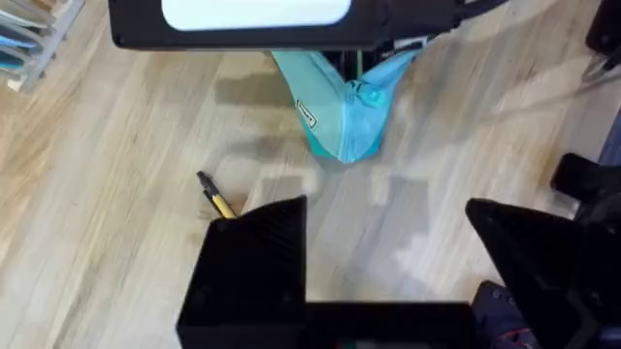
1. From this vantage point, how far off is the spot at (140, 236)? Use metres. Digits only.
0.407
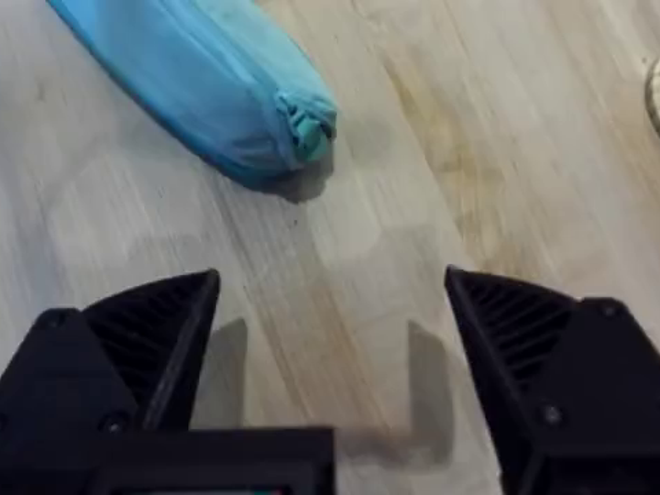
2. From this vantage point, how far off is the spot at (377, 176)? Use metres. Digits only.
0.323
